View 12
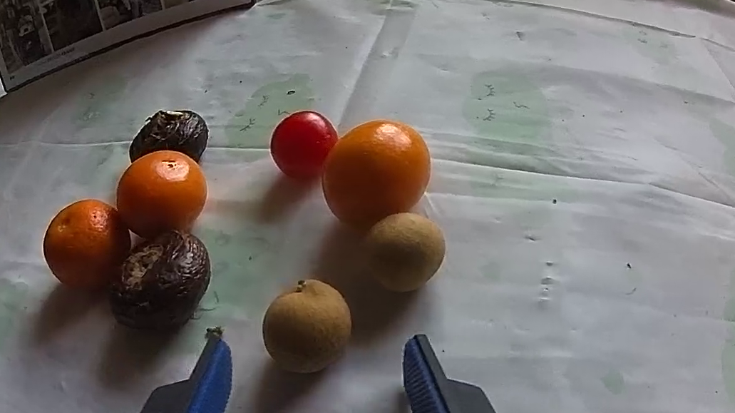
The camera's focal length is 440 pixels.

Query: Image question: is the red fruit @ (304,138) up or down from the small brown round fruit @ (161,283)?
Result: up
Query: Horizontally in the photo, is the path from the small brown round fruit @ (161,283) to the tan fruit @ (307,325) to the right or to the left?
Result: right
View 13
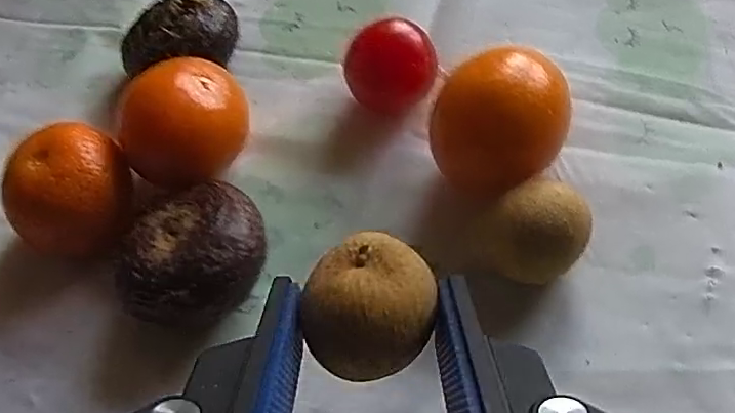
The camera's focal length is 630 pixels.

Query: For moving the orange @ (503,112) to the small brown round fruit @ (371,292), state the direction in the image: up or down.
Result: down
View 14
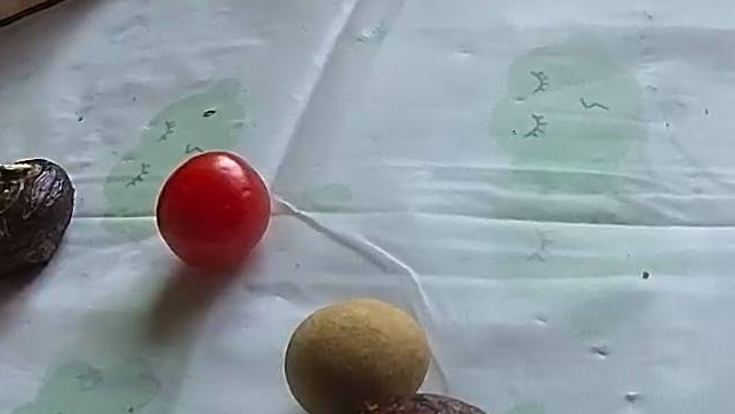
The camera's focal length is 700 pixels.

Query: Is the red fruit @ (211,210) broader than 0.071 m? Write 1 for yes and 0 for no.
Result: 0
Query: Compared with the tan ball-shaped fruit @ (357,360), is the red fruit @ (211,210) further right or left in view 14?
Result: left
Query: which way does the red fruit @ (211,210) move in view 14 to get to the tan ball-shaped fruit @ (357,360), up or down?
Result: down
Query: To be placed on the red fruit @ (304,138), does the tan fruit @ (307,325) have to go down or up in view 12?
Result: up
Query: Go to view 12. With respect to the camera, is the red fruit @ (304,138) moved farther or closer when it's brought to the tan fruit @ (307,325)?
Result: closer
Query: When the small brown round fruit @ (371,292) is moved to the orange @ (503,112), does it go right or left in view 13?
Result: right
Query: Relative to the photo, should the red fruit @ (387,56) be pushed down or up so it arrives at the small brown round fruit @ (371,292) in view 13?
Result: down
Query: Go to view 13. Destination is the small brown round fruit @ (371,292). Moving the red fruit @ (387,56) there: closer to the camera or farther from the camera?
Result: closer
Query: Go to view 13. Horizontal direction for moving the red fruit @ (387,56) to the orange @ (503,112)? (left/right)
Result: right
